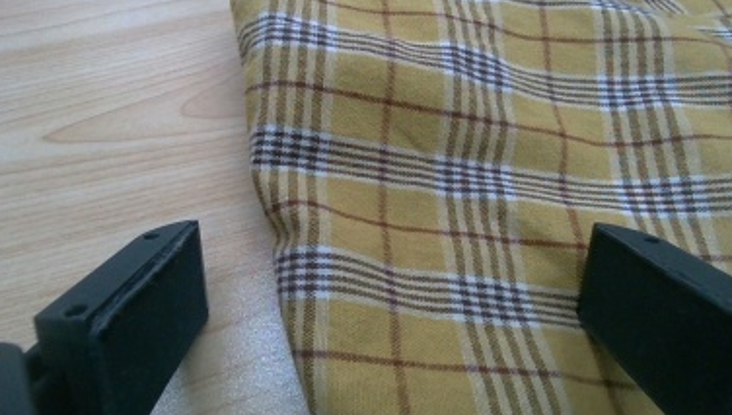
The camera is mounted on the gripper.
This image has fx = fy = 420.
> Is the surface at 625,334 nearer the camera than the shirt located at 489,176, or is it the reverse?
the surface at 625,334
